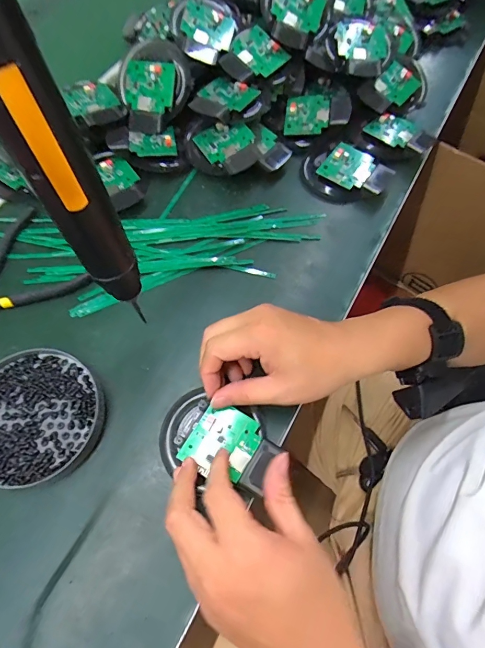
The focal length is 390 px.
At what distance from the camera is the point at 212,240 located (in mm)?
421

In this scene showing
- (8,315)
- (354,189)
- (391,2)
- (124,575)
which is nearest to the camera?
(124,575)

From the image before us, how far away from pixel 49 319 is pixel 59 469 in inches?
5.73

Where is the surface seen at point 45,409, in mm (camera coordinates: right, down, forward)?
(-170, 74, 336)

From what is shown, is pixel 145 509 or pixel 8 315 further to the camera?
pixel 8 315

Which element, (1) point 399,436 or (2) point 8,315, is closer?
(2) point 8,315

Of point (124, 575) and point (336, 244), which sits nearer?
point (124, 575)

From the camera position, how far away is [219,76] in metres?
0.46

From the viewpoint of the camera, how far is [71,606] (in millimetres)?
289

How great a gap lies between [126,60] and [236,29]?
146 mm

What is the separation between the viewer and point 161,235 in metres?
0.42

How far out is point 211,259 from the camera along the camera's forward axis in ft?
1.35

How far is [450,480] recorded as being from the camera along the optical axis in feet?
1.11

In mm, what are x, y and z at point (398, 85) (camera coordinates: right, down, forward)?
(193, -295, 483)

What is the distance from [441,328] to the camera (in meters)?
0.34

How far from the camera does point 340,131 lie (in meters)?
0.47

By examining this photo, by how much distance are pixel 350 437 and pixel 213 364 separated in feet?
0.93

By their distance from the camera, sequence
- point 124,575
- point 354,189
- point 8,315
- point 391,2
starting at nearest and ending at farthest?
1. point 124,575
2. point 8,315
3. point 354,189
4. point 391,2

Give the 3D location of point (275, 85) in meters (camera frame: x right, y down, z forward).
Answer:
(0.040, -0.295, 0.483)

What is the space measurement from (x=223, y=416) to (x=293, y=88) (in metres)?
0.41

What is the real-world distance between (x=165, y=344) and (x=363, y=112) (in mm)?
366

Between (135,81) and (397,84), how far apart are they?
1.048 feet

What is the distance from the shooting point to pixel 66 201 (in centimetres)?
17.9
